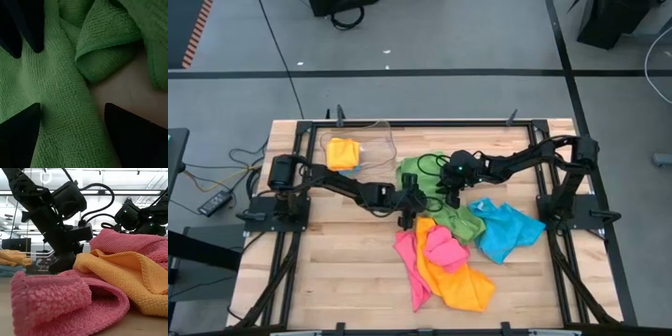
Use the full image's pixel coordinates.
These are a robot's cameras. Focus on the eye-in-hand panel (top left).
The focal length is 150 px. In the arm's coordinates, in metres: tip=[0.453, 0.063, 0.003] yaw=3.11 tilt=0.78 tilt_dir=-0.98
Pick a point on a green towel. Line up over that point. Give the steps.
Green towel: pixel (70, 112)
Where the gripper would land: (76, 111)
Offset right in the picture: about 0.002 m
Offset up in the picture: about -0.002 m
Picture right, in the arm's axes = (cos(yaw), sin(yaw)) = (cos(3.11), sin(3.11)) = (-1.000, 0.032)
Picture up, in the arm's axes = (-sin(yaw), cos(yaw)) = (-0.032, -1.000)
Move = offset right * picture right + offset up * picture up = 0.002 * (-1.000, 0.032) + (-0.002) * (-0.032, -1.000) = (-0.002, 0.002) m
New position = tip + move = (0.453, 0.063) + (-0.002, 0.002) = (0.451, 0.065) m
Length of the move = sqrt((-0.002)^2 + 0.002^2) = 0.003 m
Already lined up (within 0.02 m)? 0.003 < 0.02, so yes
